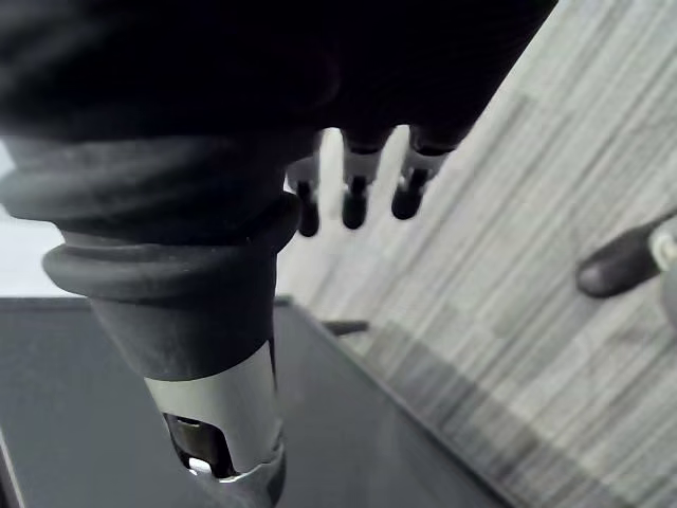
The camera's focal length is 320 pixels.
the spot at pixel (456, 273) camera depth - 56.2 cm
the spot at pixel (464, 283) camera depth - 55.4 cm
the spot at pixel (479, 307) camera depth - 54.1 cm
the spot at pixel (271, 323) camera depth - 7.8 cm
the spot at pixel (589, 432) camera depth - 46.3 cm
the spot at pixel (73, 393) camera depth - 21.2 cm
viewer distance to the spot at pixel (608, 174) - 46.5 cm
